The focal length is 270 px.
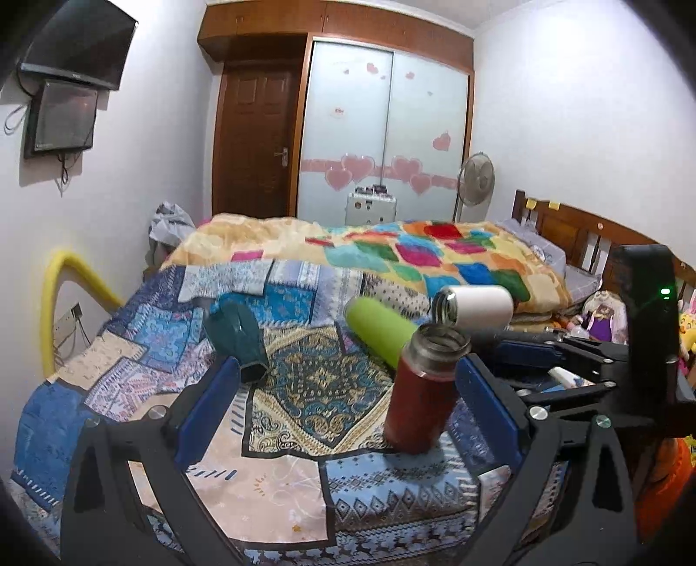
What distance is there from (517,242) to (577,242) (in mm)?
428

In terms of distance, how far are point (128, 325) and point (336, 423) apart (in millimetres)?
536

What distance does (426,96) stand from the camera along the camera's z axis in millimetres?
1874

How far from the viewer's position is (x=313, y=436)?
0.231 metres

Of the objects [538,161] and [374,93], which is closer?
[538,161]

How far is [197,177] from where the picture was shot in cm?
219.7

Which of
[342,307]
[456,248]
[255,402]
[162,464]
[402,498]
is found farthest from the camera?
[456,248]

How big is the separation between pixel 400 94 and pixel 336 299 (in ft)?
6.866

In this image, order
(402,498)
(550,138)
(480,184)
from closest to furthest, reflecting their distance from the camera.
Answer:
(402,498)
(550,138)
(480,184)

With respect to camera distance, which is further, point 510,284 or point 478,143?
point 478,143

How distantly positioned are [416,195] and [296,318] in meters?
1.975

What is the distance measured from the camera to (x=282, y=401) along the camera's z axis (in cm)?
26.3

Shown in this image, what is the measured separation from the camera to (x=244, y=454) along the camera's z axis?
0.643 ft

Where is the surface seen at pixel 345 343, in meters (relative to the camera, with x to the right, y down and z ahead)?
(-0.006, 0.093, 0.386)

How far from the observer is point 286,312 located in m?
0.576

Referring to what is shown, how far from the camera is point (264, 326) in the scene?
41.7cm

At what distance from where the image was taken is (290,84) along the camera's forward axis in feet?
7.036

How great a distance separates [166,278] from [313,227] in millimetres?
660

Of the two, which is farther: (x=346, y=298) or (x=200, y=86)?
(x=200, y=86)

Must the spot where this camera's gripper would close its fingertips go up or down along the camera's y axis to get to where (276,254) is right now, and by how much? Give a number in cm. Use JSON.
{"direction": "up", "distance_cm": 10.4}

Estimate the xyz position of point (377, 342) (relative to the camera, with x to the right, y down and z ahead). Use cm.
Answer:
(3.8, 8.2, 34.4)

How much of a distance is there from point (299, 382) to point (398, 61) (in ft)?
8.220

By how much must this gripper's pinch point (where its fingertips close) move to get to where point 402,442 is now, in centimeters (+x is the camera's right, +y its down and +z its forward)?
(4.9, 11.3, 7.9)

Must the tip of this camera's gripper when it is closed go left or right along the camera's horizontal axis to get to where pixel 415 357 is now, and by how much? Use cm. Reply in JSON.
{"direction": "right", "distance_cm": 4.9}

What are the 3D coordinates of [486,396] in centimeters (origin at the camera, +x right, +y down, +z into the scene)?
(5.0, 4.2, 8.2)

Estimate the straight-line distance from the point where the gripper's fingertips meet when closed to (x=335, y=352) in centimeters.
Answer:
24.9

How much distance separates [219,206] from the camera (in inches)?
100.31
